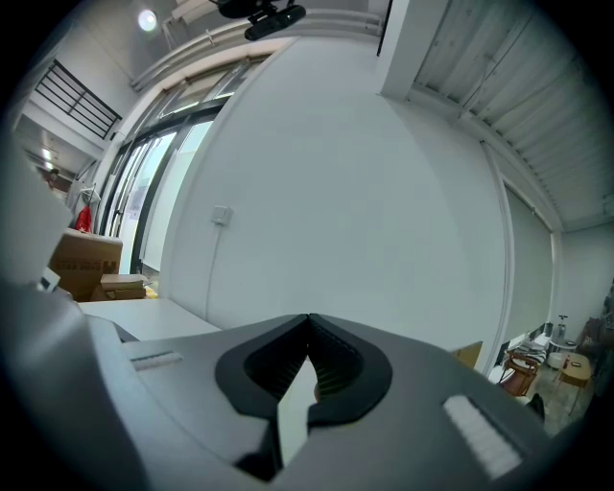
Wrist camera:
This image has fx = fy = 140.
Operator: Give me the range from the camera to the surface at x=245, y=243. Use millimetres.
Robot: 627 millimetres
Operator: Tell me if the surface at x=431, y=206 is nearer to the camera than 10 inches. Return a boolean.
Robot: false
